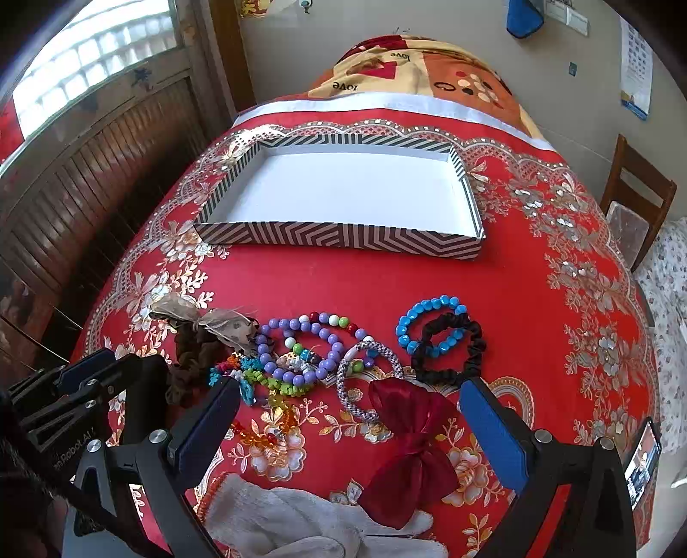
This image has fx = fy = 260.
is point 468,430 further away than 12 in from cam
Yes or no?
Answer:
no
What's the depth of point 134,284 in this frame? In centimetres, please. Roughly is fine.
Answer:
approximately 28 cm
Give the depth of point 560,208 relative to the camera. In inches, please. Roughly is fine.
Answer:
approximately 12 in
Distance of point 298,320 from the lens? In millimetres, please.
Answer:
approximately 220 mm
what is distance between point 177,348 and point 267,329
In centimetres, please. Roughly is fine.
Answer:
approximately 9 cm
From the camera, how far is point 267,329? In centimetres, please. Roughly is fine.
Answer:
approximately 22 cm
